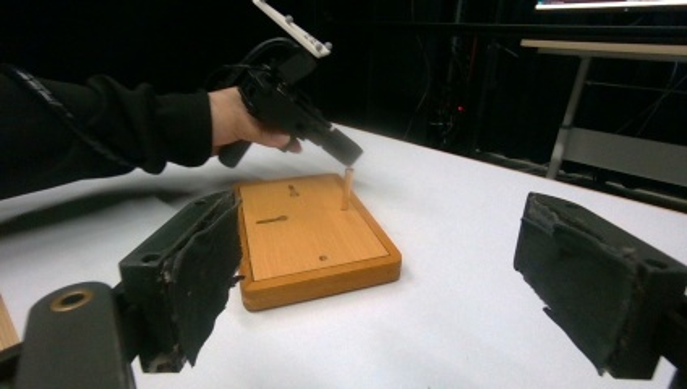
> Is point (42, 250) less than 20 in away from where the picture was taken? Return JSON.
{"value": true}
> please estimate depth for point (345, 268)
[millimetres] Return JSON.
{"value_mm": 255}
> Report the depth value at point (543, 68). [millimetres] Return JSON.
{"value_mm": 1794}
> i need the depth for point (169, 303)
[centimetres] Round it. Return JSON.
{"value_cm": 6}
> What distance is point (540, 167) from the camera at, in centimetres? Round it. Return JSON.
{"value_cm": 198}
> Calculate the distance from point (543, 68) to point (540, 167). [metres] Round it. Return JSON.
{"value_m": 0.53}
